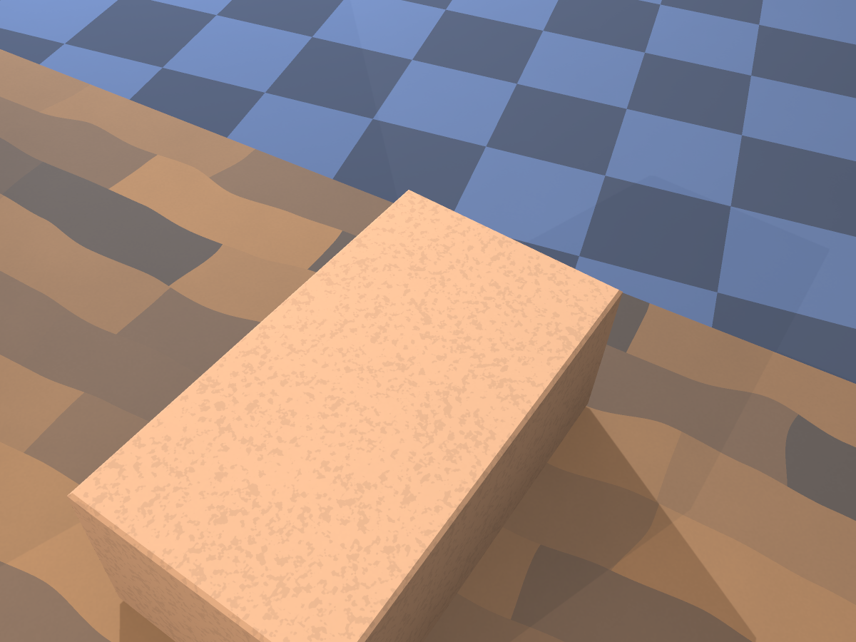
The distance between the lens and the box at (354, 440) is 0.162 m.
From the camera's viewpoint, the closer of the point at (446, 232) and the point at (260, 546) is the point at (260, 546).
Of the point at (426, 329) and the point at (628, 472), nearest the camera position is the point at (426, 329).
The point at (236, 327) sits 0.238 m from the camera.
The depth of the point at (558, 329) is 0.184 m.
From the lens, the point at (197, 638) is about 0.163 m away.
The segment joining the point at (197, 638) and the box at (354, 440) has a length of 0.048 m.
